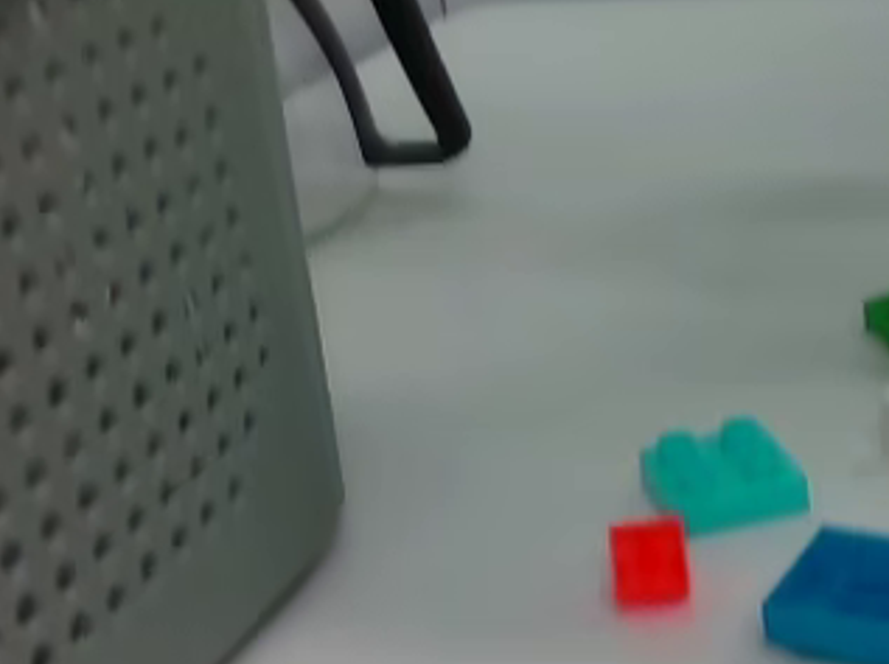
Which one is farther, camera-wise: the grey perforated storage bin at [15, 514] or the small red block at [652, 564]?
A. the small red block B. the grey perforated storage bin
A
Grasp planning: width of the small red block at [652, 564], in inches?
0.6 in
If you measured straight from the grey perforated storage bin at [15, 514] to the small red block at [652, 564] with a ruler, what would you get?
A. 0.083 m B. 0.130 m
B
